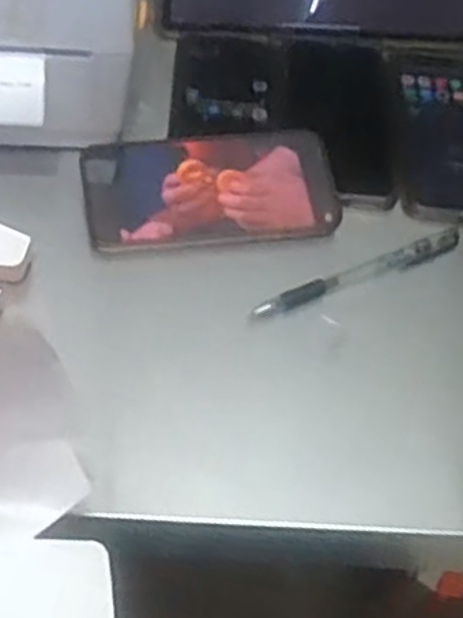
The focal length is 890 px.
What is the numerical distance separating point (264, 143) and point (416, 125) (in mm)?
125

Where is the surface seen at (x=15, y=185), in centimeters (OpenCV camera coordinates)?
(-15.4, -8.7, 62.7)

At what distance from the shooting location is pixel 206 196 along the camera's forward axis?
575 mm

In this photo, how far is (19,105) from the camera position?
0.539 meters

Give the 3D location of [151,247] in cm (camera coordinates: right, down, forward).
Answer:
(-5.0, -3.9, 55.9)

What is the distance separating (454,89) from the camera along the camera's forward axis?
68.2cm

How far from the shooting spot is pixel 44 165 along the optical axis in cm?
64.7

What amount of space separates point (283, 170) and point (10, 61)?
18.6 centimetres

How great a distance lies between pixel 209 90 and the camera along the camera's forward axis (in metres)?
0.653

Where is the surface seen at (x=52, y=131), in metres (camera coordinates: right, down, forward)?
(-0.112, -0.111, 0.554)

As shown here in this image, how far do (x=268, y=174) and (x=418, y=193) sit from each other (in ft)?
0.351

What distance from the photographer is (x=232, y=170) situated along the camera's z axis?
58.6 cm

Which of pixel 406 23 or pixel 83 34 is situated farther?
pixel 406 23

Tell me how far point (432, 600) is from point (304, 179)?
723 millimetres

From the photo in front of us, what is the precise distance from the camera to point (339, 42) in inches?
27.37

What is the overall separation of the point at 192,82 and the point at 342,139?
117 millimetres

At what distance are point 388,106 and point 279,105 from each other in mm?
80

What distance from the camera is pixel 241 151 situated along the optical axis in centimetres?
59.4

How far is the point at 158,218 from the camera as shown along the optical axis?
56.4 centimetres
